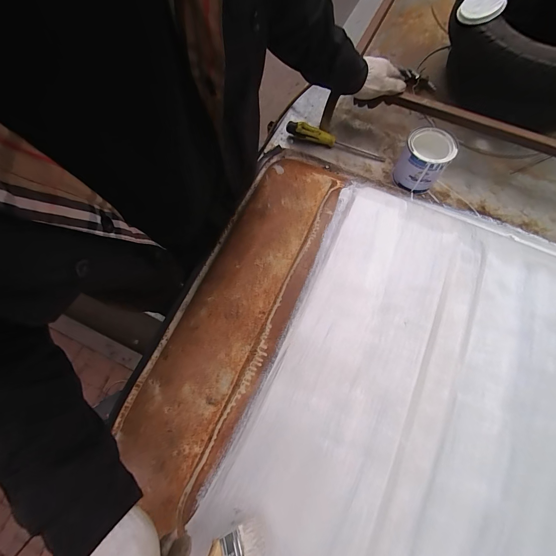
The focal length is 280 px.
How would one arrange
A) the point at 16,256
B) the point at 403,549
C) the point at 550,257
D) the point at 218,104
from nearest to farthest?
1. the point at 16,256
2. the point at 218,104
3. the point at 403,549
4. the point at 550,257

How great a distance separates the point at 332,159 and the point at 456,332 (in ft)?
1.399

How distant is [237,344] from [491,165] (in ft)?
2.196

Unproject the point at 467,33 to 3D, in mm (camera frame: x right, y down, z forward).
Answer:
(375, -483, 554)

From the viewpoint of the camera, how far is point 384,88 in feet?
1.766

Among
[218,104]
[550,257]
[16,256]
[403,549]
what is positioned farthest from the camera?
[550,257]

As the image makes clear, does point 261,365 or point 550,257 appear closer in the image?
point 261,365

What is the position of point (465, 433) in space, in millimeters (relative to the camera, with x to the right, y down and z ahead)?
(259, 216, 388)

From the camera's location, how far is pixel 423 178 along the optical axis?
0.547 meters

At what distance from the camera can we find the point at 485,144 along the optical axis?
64.0cm

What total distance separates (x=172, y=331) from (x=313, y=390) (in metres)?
0.263

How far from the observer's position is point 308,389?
409 millimetres

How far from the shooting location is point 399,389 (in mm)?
411

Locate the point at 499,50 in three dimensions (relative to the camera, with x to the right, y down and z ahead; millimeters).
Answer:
(416, -427, 528)

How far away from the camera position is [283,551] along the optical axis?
359mm

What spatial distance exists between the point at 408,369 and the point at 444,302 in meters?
0.123

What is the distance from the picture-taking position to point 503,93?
0.545 meters

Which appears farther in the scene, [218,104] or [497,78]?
[497,78]

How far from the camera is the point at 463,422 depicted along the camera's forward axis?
39.2cm

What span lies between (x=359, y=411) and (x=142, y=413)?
1.054ft

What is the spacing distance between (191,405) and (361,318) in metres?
0.288

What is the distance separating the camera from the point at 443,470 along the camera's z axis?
1.237 ft
